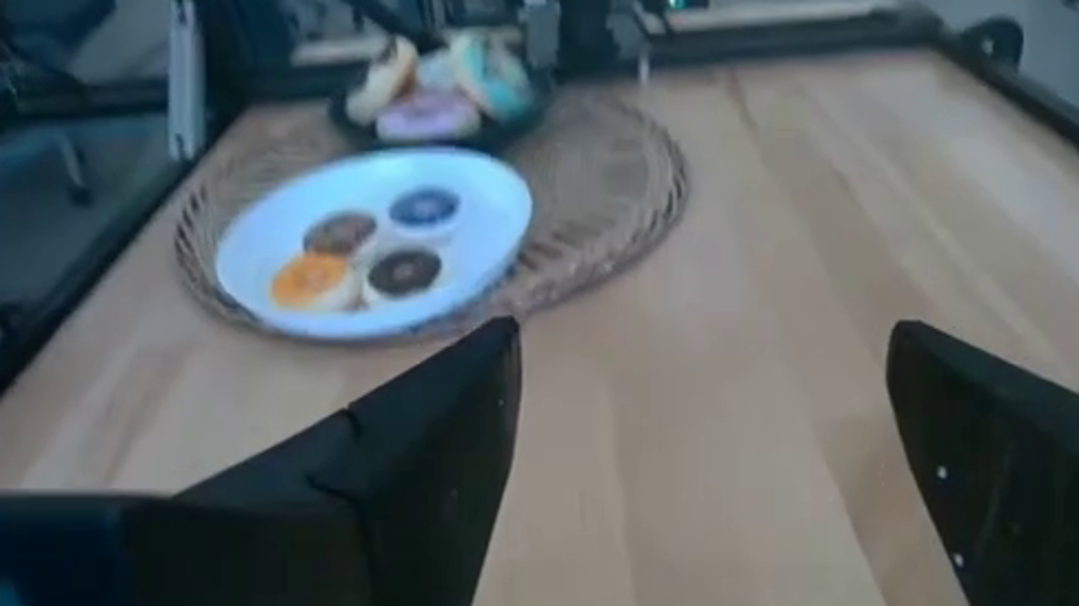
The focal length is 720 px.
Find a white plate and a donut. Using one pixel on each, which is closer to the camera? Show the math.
White plate: at (369, 180), depth ≈ 53.0 cm
Donut: at (314, 285), depth ≈ 40.9 cm
Depths: 40.9 < 53.0
Closer: donut
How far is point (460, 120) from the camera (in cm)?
58.8
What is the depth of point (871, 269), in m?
0.448
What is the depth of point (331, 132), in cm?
64.3
